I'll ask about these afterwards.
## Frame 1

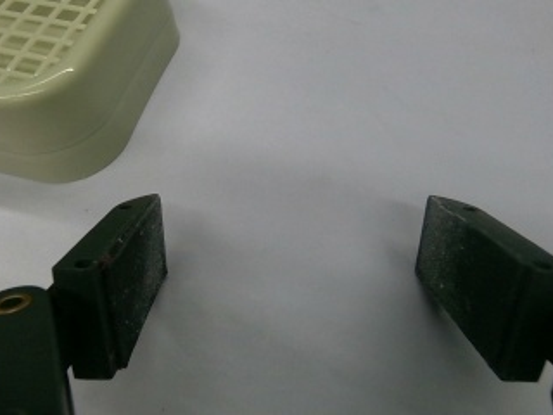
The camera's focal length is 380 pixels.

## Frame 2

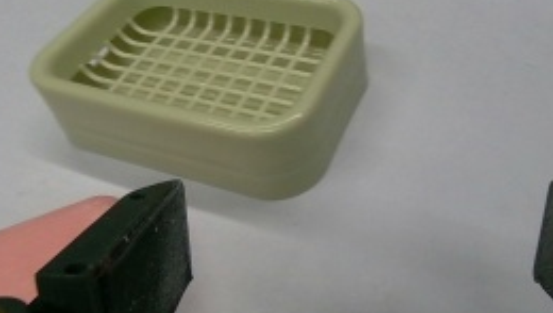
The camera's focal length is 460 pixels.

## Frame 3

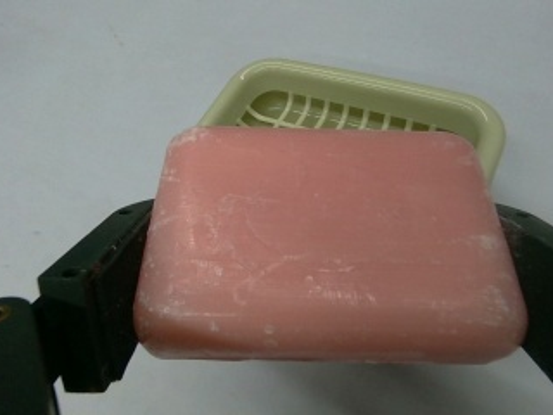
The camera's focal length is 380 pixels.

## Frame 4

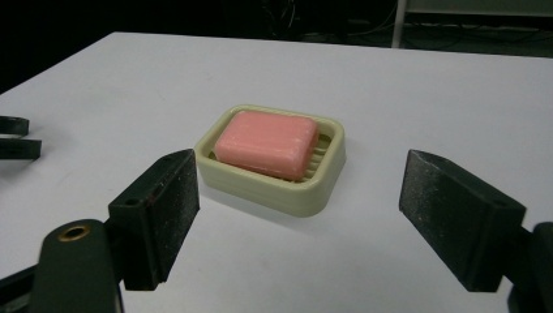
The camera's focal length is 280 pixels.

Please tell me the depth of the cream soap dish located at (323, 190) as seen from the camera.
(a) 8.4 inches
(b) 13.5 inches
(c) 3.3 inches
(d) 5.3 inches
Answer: a
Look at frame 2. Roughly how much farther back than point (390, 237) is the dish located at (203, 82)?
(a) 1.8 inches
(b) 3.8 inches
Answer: a
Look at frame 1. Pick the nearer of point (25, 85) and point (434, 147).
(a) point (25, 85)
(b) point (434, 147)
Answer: a
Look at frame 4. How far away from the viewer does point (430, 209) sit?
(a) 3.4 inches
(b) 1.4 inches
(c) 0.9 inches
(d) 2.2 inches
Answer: a
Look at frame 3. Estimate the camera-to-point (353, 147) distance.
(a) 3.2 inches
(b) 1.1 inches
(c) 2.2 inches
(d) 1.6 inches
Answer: a
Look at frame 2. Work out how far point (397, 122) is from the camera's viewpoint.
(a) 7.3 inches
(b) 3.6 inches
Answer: a
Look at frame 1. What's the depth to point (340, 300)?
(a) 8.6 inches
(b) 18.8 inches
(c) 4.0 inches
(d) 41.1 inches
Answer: c
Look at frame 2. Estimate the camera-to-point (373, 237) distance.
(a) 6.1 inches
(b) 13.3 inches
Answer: a
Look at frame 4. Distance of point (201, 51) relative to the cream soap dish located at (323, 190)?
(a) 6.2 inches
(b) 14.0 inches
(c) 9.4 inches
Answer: b
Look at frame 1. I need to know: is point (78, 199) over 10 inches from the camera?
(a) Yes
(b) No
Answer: b
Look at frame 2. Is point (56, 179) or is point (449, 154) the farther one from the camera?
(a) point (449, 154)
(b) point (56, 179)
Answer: b
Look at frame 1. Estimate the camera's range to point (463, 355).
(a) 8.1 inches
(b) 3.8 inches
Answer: b
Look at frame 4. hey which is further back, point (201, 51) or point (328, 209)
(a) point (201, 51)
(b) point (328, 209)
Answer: a
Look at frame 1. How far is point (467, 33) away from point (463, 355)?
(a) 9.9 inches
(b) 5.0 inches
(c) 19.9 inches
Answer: b
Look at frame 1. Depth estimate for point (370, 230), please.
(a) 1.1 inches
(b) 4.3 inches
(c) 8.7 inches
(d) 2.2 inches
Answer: b
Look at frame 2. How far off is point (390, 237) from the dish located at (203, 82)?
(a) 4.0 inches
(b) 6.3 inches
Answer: a
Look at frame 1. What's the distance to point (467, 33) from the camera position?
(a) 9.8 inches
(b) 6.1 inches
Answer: b
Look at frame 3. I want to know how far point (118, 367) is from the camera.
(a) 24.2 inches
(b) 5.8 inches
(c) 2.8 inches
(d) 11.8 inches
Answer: c
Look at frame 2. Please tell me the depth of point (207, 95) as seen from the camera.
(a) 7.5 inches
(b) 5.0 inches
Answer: a
